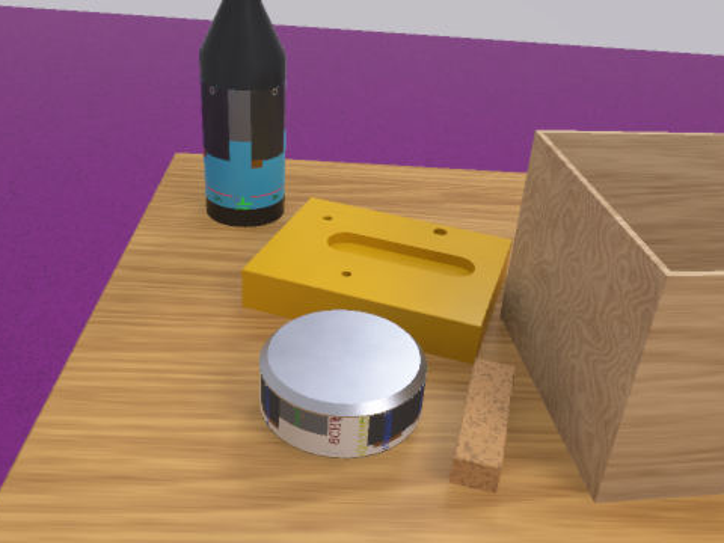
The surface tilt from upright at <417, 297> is 90 degrees.
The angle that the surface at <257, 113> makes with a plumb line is 0 degrees.
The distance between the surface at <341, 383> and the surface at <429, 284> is 4.7in.
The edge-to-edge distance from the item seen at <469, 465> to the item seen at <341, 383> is 0.8in.
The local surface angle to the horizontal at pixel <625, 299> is 90 degrees.
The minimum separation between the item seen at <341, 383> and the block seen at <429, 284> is 0.8in.
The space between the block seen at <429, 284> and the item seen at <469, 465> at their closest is 0.6in.
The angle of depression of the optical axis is 31 degrees.
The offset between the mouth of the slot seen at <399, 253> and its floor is 0.3in.
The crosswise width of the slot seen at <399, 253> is 1.1in.
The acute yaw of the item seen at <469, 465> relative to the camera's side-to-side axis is 75 degrees.
